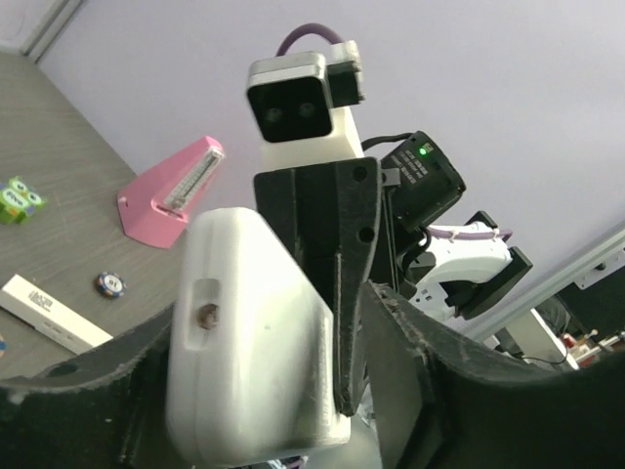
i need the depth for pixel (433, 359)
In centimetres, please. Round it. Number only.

8

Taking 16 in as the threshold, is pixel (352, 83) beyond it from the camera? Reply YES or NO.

NO

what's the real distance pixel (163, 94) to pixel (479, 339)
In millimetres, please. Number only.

802

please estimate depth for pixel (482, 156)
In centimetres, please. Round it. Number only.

79

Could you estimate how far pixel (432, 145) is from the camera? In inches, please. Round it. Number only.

12

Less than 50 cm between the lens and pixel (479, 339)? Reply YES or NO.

NO

